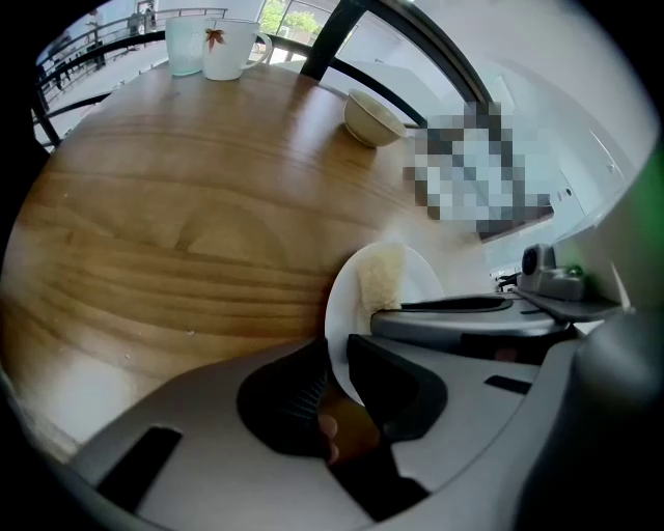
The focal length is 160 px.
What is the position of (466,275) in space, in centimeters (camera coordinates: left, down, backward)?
(-27.4, 2.2, -27.0)

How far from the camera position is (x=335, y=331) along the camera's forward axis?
0.363ft

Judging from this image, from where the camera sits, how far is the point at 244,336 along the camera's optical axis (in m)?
0.082

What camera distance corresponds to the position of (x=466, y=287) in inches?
10.15

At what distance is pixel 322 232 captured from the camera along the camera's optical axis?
127mm

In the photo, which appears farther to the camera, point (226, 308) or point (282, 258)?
point (282, 258)

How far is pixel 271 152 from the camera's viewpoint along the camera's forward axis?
12.3 cm

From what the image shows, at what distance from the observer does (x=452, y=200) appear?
36.0 cm

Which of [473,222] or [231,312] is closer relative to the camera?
[231,312]

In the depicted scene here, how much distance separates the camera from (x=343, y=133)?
0.621 ft

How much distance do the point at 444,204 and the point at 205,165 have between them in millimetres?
388

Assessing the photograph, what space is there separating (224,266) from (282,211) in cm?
5.9

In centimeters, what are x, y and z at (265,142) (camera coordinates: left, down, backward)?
(6.8, -11.9, -12.3)

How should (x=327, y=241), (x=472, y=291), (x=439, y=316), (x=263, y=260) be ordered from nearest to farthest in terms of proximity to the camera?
(x=439, y=316)
(x=263, y=260)
(x=327, y=241)
(x=472, y=291)

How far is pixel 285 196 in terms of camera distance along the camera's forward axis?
0.120 meters

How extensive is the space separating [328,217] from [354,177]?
0.241 feet

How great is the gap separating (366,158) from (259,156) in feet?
0.485

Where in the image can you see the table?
(188, 228)
